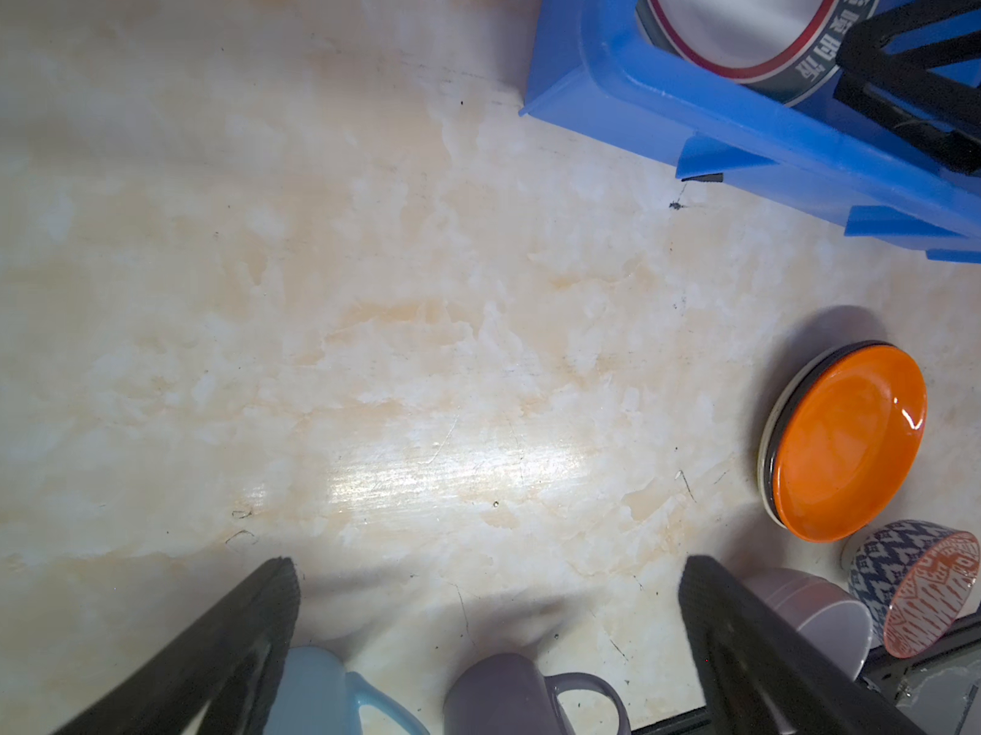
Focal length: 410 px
Would a small leftward step of the gripper, as seen by the wrist camera, shrink its side-to-side gap to the light-blue mug near (321, 697)?
Yes.
Which way, left or right, should the view swing so the shot moves off the light-blue mug near (321, 697) and onto the lavender mug near (501, 697)?
Right.
